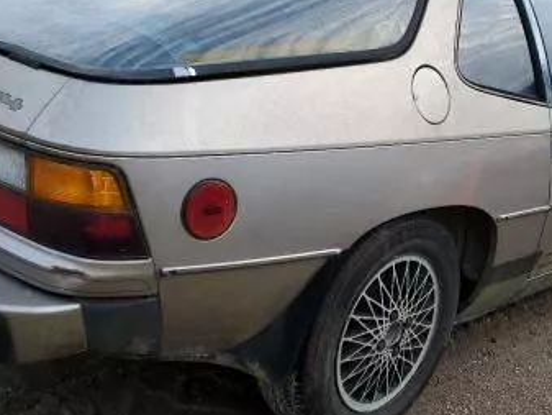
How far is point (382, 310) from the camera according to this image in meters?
2.74

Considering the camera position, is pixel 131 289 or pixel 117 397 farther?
pixel 117 397

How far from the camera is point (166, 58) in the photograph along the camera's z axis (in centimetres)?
215

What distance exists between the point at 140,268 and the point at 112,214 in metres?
0.15

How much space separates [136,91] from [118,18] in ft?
1.31

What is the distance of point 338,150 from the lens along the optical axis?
2.33m

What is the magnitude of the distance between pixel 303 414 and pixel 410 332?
0.48m

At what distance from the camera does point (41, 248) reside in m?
2.10

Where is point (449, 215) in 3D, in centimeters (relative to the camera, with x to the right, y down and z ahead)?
(57, 3, 284)

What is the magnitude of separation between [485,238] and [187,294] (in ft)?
4.12

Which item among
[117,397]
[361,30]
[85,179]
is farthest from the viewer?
[117,397]

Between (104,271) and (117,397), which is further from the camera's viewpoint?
(117,397)

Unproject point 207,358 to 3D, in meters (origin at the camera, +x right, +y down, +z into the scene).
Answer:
(-0.19, 0.41, 2.40)

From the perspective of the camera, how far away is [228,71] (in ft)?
7.16

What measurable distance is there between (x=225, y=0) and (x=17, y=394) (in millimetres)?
1471

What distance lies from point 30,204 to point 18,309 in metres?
0.25

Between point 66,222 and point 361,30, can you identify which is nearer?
point 66,222

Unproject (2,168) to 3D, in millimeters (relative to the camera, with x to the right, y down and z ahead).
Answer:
(-660, -95, 2135)

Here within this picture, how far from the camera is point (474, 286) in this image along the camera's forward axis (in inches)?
123

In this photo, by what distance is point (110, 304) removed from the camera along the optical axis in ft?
6.91

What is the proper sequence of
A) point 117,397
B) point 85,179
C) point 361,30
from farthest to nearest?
1. point 117,397
2. point 361,30
3. point 85,179

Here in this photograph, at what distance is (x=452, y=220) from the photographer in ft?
9.45

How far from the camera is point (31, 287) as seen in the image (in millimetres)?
2105
